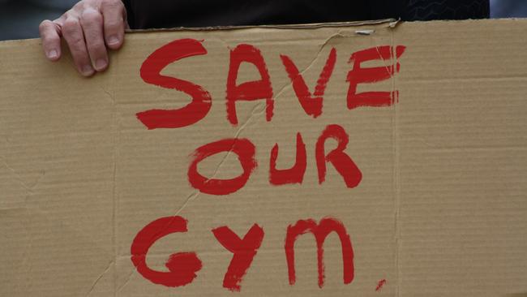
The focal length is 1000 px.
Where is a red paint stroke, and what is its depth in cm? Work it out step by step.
Position in the image: (175, 84)
Edges: (173, 40), (175, 127)
Apparent size = sqrt((175 - 173)**2 + (127 - 40)**2) = 87 px
Physical size ~ 8.1 cm
Depth = focal length * physical size / apparent size = 1000 * 8.1 / 87 = 93.1 cm
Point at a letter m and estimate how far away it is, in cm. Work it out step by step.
Position in the image: (320, 240)
Edges: (287, 234), (353, 258)
Apparent size = sqrt((353 - 287)**2 + (258 - 234)**2) = 70 px
Physical size ~ 6.4 cm
Depth = focal length * physical size / apparent size = 1000 * 6.4 / 70 = 91.4 cm
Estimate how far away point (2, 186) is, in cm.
93.5
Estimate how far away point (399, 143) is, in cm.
92.6
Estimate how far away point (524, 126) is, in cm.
92.7
